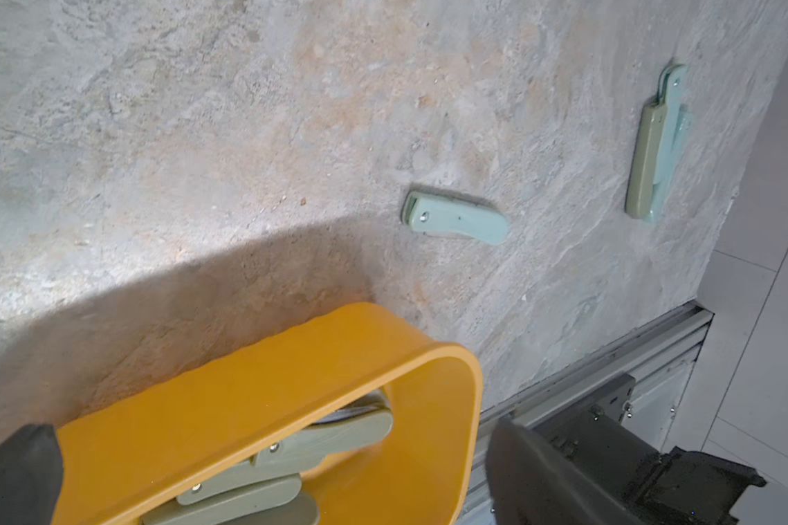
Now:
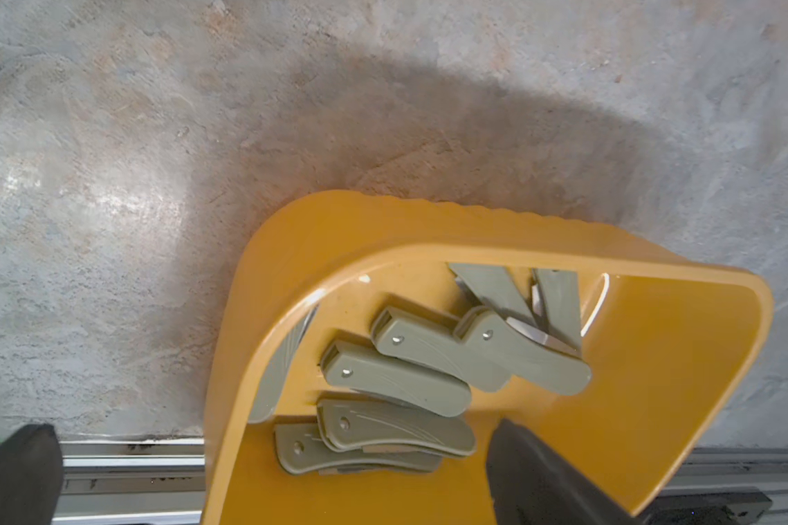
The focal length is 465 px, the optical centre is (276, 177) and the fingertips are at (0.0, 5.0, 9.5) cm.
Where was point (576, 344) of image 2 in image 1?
[377, 398]
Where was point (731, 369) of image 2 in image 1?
[471, 396]
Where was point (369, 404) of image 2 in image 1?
out of view
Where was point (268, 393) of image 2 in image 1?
out of view
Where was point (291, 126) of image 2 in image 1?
out of view
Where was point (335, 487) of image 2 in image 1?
out of view
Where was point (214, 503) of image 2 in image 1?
out of view
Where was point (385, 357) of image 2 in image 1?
[192, 505]
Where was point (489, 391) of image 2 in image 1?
[313, 467]
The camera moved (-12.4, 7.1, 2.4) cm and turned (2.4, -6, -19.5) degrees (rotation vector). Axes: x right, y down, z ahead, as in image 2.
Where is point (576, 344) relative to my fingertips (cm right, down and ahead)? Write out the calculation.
Match in image 1: (377, 398)
Lens distortion: small
Corrected for the turn = (377, 398) rotated by (-2.4, 6, 19.5) degrees = (344, 457)
Shift in x = 344 - 576 = -232 px
Pixels from centre = 344 - 276 = 68 px
Depth = (focal length · move right - pixels from centre · move ahead) / shift = (465 · (-12.4) - 68 · 2.4) / (-232) = (-5766 - 163.2) / (-232) = -5929.2 / (-232) = 25.6 cm
Right of the camera ≈ 16.6 cm
Down from the camera ≈ 8.6 cm
Offset = (right, down, depth) - fingertips = (16.6, 8.6, 25.6) - (0.0, 5.0, 9.5) = (16.6, 3.6, 16.1) cm
Between the fingers? no
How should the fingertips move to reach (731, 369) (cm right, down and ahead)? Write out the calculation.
Match in image 1: (471, 396)
Lens distortion: small
Corrected for the turn = (471, 396) rotated by (-2.4, 6, 19.5) degrees = (440, 495)
Shift in x = 440 - 731 = -291 px
Pixels from centre = 440 - 276 = 164 px
Depth = (focal length · move right - pixels from centre · move ahead) / shift = (465 · (-12.4) - 164 · 2.4) / (-291) = (-5766 - 393.6) / (-291) = -6159.6 / (-291) = 21.2 cm
Right of the camera ≈ 20.9 cm
Down from the camera ≈ 8.2 cm
Offset = (right, down, depth) - fingertips = (20.9, 8.2, 21.2) - (0.0, 5.0, 9.5) = (20.9, 3.2, 11.7) cm
Between the fingers? no
